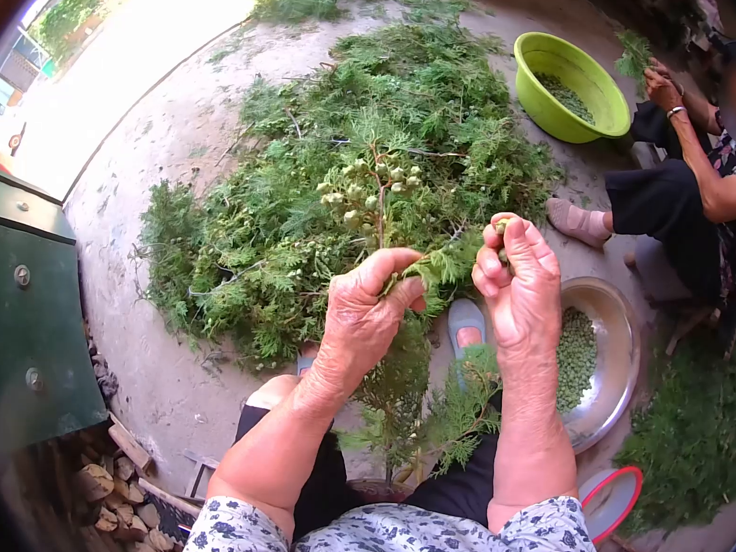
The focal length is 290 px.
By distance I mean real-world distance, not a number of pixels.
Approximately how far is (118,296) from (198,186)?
20.67 inches

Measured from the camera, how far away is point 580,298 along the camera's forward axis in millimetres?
652

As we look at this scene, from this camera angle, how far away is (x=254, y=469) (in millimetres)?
212

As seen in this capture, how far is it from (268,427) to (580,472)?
104.1 cm

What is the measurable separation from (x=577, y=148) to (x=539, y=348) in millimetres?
943

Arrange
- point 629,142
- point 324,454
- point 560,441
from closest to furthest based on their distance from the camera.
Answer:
point 560,441, point 324,454, point 629,142

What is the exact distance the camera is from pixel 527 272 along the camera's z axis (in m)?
0.21

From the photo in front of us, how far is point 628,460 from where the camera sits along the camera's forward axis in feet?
1.92

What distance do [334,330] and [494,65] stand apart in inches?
43.43

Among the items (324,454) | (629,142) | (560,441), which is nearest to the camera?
(560,441)

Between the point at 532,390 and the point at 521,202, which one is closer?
the point at 532,390

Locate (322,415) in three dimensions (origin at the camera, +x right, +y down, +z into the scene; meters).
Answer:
(-0.040, 0.120, 0.229)

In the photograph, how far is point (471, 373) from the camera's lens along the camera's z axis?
0.34 metres

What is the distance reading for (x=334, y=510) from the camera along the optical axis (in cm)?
36.9

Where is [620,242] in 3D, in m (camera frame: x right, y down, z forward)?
(0.865, -0.118, 0.713)

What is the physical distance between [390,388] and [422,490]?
0.20m

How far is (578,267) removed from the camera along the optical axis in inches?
27.58

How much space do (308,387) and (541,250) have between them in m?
0.23

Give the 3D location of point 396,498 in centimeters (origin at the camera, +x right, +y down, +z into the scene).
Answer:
(4.3, 38.3, 39.3)

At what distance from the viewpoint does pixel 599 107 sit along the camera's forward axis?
679mm

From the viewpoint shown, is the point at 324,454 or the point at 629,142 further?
the point at 629,142

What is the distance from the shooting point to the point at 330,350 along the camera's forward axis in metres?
0.22
